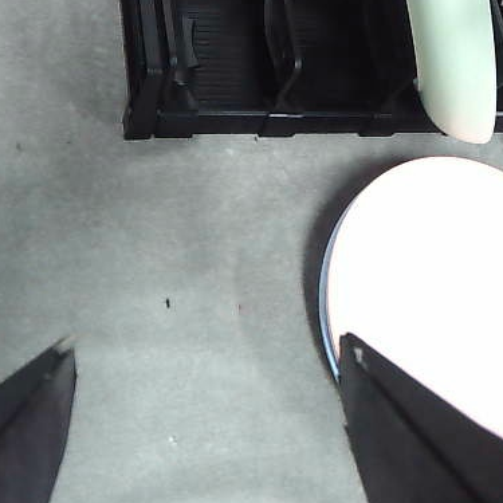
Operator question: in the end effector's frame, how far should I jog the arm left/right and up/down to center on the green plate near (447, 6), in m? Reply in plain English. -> To line the gripper up with the green plate near (447, 6) in its own frame, it should move 0.107 m to the right and 0.060 m up.
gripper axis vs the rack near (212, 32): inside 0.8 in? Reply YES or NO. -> NO
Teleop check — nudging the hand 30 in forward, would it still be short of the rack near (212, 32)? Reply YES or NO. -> NO
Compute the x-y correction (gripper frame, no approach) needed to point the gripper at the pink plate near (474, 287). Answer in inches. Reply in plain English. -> The alignment correction needed for the pink plate near (474, 287) in the tool frame is 6.8 in to the right and 4.7 in down.
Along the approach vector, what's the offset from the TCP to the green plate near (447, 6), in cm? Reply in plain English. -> Measured along the approach axis, the fingertips are short of the green plate near (447, 6) by 18.8 cm.
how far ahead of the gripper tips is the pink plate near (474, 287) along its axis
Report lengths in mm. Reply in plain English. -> Along where the gripper points, the separation between its tips and the pink plate near (474, 287) is 253 mm.
